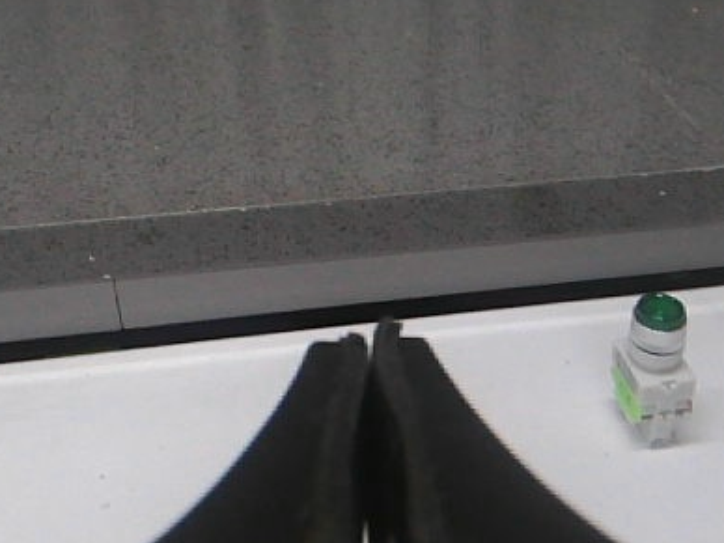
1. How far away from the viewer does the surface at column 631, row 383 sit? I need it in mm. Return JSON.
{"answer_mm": 478}
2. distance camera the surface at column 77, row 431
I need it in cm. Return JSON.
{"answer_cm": 50.9}
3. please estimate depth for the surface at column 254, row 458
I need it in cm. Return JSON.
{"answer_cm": 9.0}
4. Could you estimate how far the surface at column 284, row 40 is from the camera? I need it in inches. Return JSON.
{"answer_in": 27.7}
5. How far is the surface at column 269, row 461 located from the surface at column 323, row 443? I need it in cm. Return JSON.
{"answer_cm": 0.6}
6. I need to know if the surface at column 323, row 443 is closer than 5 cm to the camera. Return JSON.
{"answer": false}
